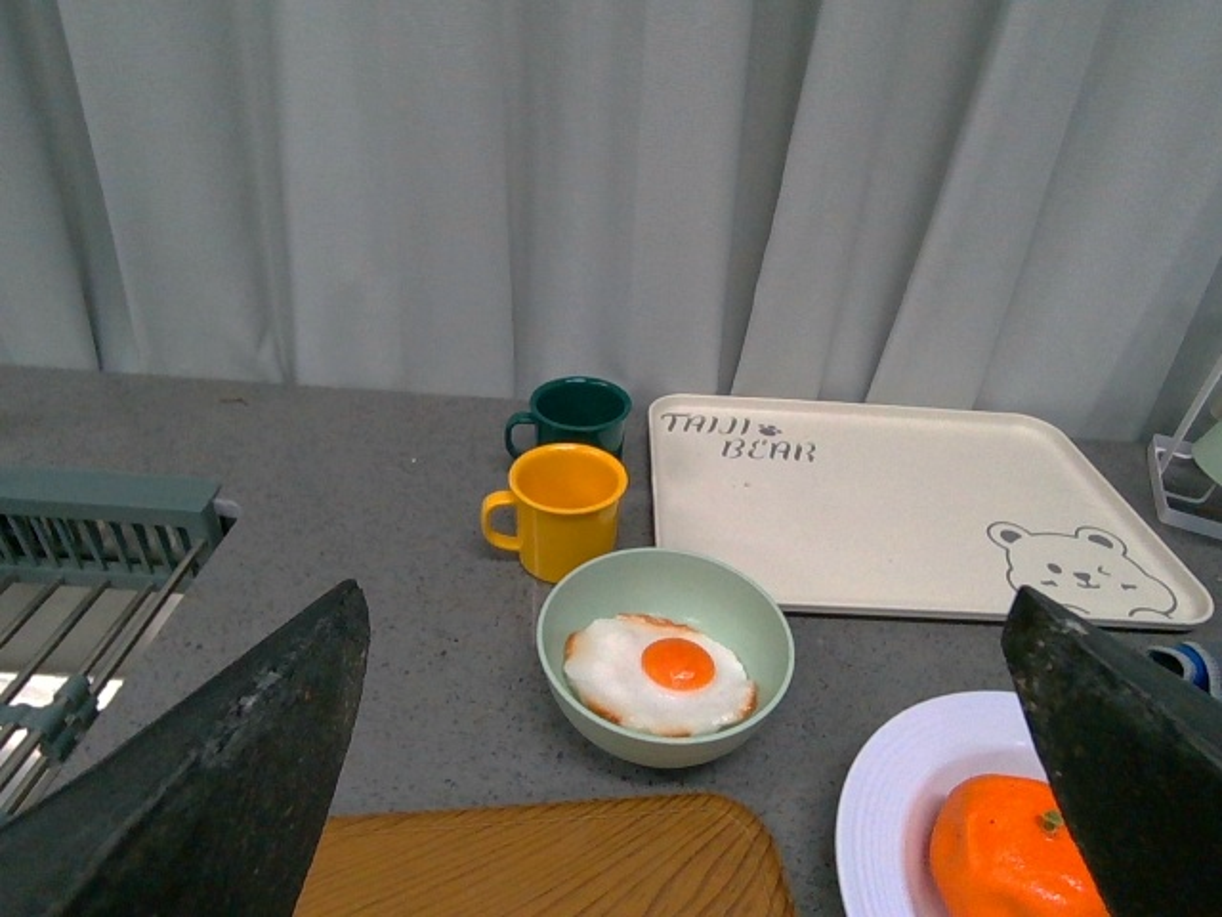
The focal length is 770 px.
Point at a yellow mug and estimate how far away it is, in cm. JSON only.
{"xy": [566, 486], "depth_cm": 53.0}
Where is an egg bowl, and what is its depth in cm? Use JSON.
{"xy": [697, 591], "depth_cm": 45.9}
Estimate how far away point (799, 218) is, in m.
0.612
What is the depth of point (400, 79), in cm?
57.2
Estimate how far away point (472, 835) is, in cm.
34.9
